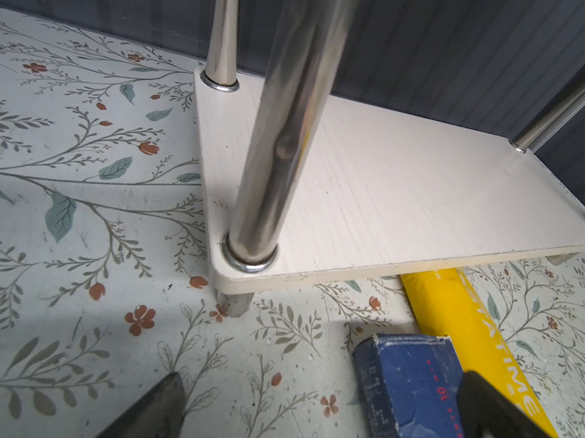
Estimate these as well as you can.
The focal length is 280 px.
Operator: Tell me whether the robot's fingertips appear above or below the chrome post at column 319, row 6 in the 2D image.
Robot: Below.
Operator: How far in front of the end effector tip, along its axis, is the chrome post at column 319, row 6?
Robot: 25 mm.
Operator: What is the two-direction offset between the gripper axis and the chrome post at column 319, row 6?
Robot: 1 mm to the right; 103 mm up.
